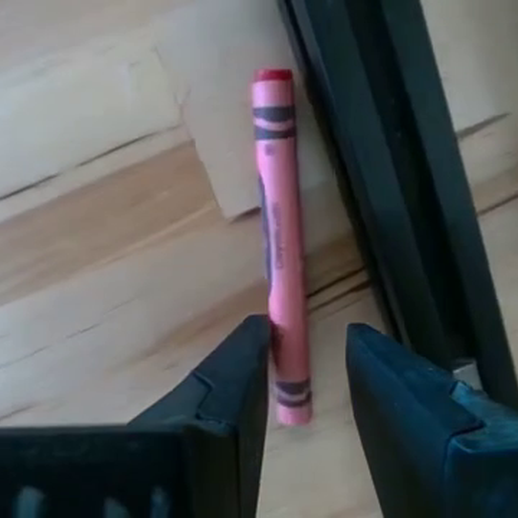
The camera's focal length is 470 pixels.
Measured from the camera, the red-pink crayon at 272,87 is 9.4cm away.
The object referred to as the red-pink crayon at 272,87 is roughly 8.0cm long.
